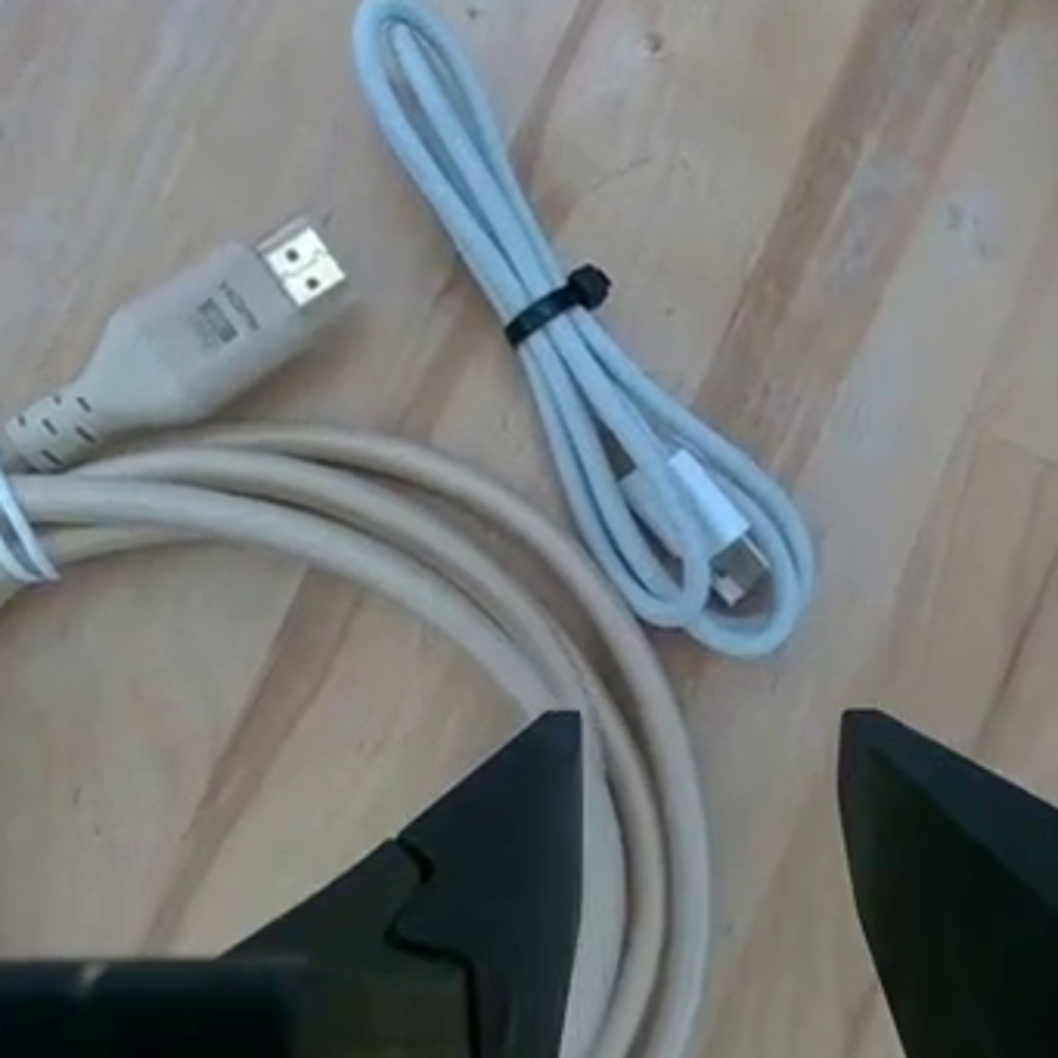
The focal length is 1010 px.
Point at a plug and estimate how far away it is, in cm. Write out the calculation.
Location: (237, 314)
Endpoints: (138, 302), (207, 416)
Apparent span = √((207 − 138)² + (416 − 302)²) = 133 px
Physical span ≈ 1.9 cm
Depth = focal length × physical span / apparent span = 1010 × 1.9 / 133 = 14.4 cm
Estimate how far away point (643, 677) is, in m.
0.167
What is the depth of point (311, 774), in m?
0.165
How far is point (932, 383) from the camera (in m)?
0.182
